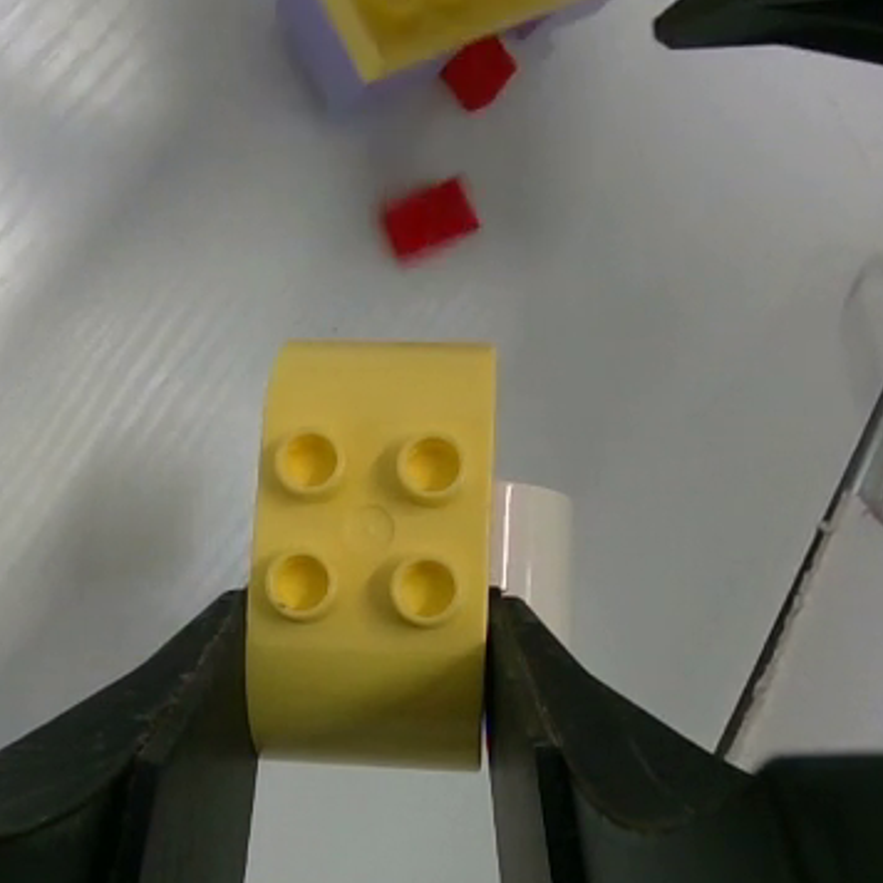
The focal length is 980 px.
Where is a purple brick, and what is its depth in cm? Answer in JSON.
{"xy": [321, 55], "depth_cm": 23.7}
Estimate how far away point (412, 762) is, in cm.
13.4
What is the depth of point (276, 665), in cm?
12.7
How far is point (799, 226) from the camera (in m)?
0.355
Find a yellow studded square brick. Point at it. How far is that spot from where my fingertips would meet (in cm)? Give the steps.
Where the fingertips would meet: at (372, 618), depth ≈ 14.9 cm
Yellow studded square brick: at (370, 551), depth ≈ 12.7 cm
Ahead = object depth − fingertip depth = 12.7 − 14.9 = -2.2 cm
Right of the fingertips ≈ 0.1 cm
Down from the fingertips ≈ -1.1 cm
Total distance = √(ahead² + right² + down²) = √((-2.2)² + 0.1² + (-1.1)²) = 2.5 cm
